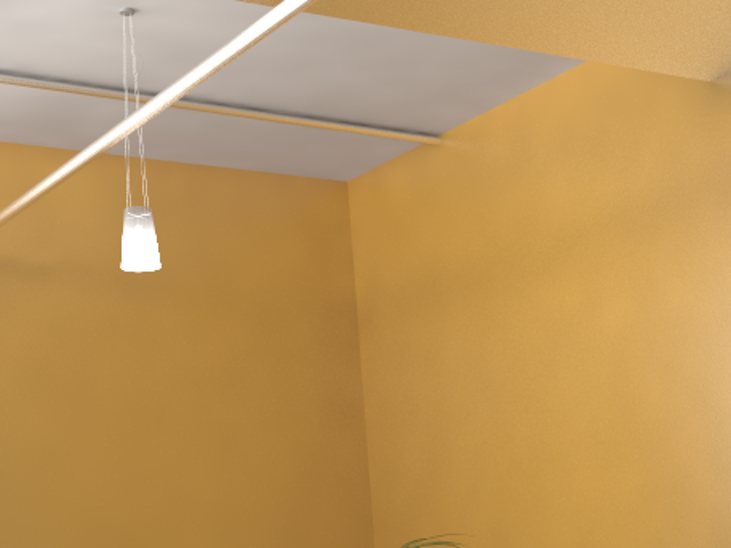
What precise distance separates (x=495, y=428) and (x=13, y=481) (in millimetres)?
2772

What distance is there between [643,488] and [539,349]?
1143 mm

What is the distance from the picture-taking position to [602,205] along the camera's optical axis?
767cm

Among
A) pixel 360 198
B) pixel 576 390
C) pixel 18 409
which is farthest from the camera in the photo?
pixel 360 198

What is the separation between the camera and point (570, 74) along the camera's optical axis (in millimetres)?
7966

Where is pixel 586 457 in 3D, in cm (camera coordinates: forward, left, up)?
(765, -121, -100)

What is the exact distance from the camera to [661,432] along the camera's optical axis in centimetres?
717

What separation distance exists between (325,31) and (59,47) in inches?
51.2

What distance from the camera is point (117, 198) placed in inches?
352

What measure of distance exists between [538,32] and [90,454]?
12.8 feet

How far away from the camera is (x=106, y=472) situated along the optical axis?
8511 millimetres

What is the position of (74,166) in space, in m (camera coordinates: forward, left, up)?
(6.72, 1.32, 0.48)

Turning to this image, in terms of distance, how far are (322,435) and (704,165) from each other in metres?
3.44

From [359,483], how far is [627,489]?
8.28 feet

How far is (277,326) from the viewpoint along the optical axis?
9351mm

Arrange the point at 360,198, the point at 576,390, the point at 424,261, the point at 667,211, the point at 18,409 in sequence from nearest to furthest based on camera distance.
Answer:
the point at 667,211 < the point at 576,390 < the point at 18,409 < the point at 424,261 < the point at 360,198

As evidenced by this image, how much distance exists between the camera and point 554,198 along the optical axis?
8020mm

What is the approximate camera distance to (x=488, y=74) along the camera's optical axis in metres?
7.97

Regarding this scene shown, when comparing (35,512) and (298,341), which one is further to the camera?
(298,341)

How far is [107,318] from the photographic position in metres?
8.74

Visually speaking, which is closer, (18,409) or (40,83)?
(40,83)

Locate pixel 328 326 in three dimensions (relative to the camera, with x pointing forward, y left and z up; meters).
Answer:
(9.56, 0.24, -0.36)

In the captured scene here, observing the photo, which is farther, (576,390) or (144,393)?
(144,393)
